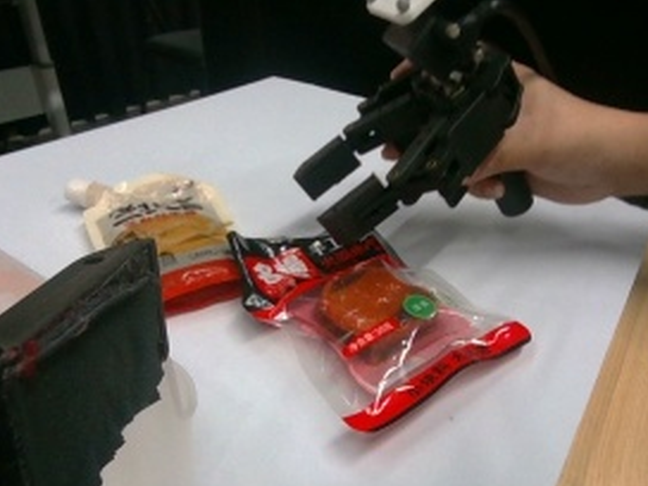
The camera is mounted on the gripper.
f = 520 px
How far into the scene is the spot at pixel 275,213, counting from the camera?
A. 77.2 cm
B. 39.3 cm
B

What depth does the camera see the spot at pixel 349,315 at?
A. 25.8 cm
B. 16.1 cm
A

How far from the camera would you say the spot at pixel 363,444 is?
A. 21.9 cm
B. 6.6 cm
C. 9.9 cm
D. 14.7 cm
A

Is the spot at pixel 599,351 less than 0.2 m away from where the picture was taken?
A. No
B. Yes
A

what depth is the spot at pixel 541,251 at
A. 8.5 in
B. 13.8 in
B

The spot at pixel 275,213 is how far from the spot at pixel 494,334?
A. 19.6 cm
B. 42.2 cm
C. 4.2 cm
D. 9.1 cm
A

